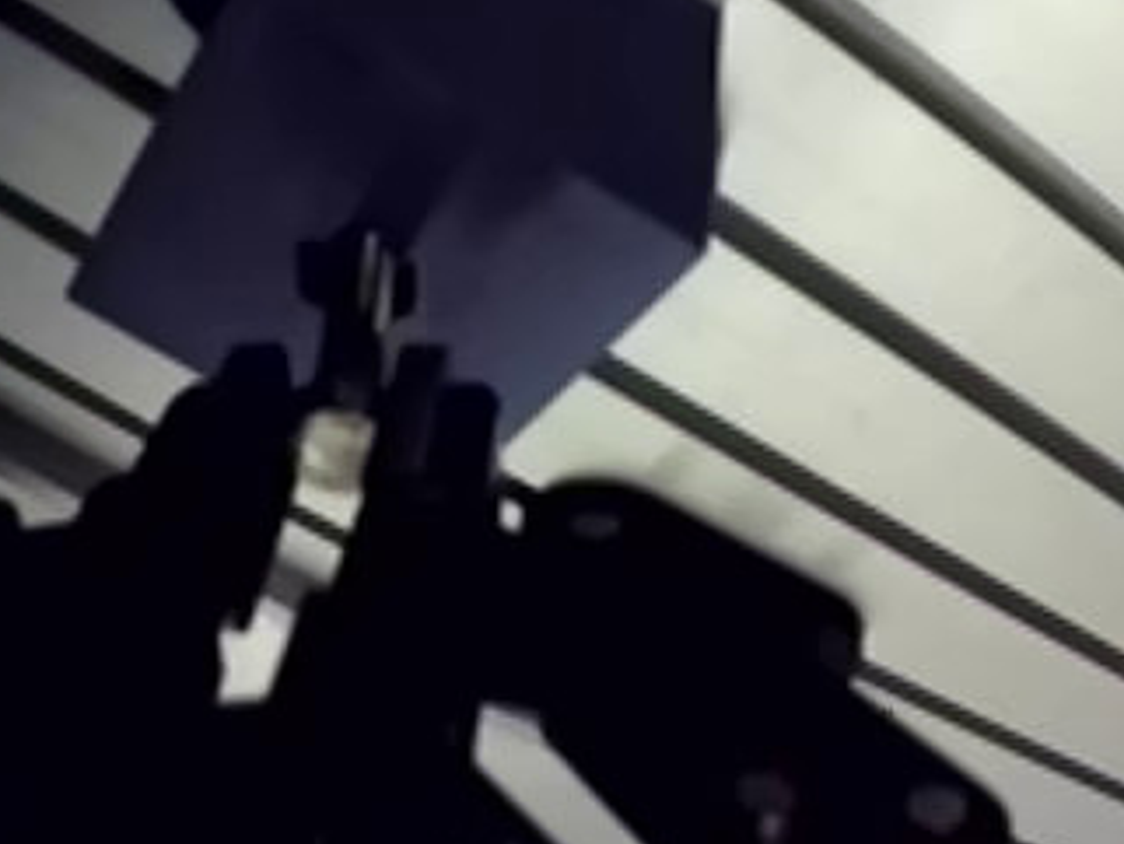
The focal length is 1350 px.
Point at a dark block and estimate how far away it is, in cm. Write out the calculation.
Location: (453, 78)
Edge pixels: (196, 61), (711, 184)
Size in the image = sqrt((711 - 196)**2 + (184 - 61)**2) = 529 px
True size ~ 7.6 cm
Distance from the camera = focal length * true size / size in the image = 1350 * 7.6 / 529 = 19.4 cm
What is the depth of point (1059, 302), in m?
0.274
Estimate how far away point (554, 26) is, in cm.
20.1
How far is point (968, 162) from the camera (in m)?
0.254
